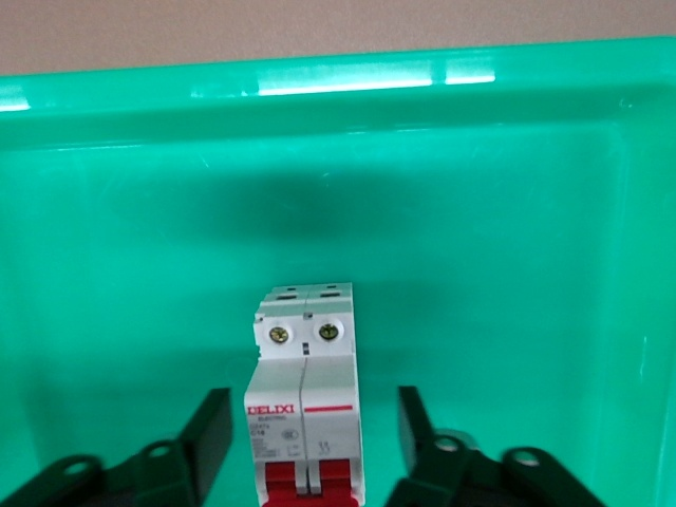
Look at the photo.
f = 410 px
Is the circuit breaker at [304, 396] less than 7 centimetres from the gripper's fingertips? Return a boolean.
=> true
